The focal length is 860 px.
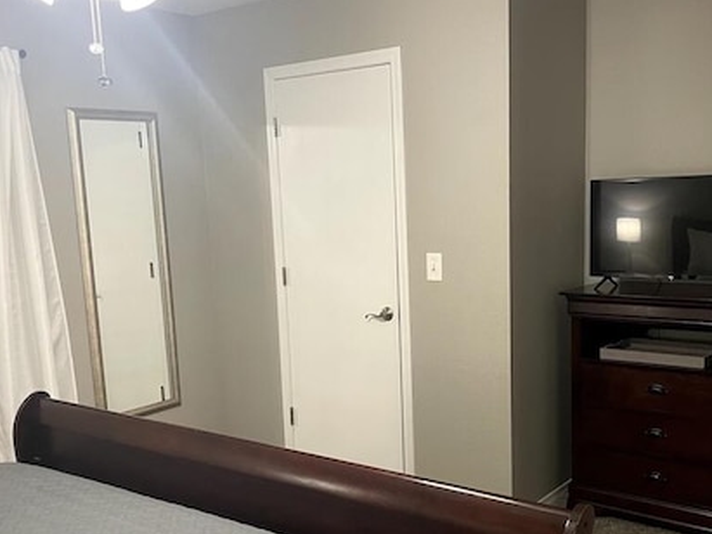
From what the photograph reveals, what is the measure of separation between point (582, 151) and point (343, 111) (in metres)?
1.11

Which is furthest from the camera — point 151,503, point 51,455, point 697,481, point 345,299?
point 345,299

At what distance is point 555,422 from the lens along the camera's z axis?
12.8ft

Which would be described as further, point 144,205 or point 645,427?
point 144,205

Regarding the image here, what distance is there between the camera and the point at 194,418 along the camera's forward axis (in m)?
4.40

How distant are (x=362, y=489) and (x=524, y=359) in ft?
6.12

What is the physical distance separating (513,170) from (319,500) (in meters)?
1.90

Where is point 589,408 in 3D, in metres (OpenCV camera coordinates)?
(1.00, 0.61, 3.65)

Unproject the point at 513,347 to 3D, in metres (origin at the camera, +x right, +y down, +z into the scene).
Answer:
(0.65, 0.33, 3.52)

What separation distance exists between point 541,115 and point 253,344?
1820 millimetres

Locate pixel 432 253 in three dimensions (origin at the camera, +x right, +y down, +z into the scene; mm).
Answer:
(325, -54, 3677)

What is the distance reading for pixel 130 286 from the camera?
408 centimetres

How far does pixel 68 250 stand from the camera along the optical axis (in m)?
3.81

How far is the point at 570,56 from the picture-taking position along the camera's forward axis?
3.85 meters

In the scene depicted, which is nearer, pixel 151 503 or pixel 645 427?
pixel 151 503

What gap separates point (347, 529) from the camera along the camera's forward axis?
1897 millimetres

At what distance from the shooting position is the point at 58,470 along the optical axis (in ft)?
8.38

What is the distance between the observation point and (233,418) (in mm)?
4526

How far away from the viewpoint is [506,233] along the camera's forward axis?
3.45m

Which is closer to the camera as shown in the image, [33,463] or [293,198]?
[33,463]

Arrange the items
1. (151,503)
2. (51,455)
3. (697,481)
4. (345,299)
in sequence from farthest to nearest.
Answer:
(345,299) → (697,481) → (51,455) → (151,503)

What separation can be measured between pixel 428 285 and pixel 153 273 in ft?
4.52

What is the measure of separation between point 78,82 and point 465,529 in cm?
289
